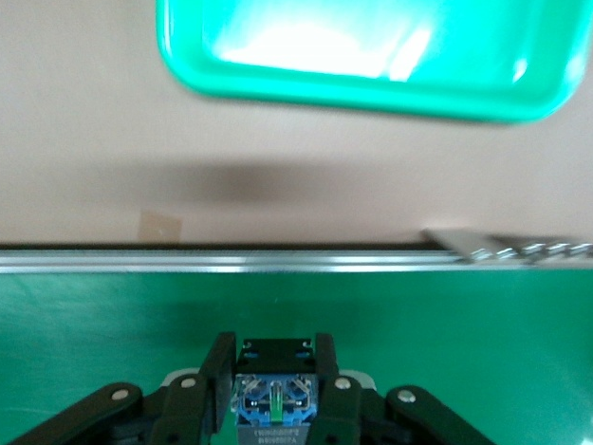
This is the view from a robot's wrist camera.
| the green-capped button @ column 274, row 411 camera range (cm) | 13 |
| the spot at pixel column 448, row 83 depth estimate (cm) | 24 |
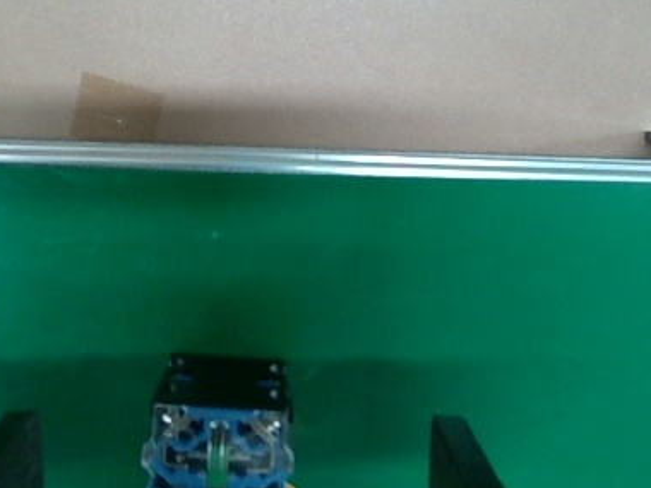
| the button @ column 218, row 463 camera range (cm) | 15 |
| the belt @ column 504, row 293 depth estimate (cm) | 18 |
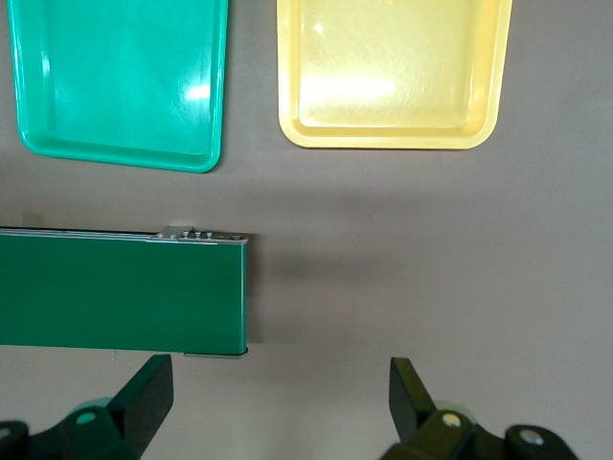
| the yellow tray @ column 388, row 72 camera range (cm) | 46 |
| the green tray @ column 120, row 81 depth estimate (cm) | 47 |
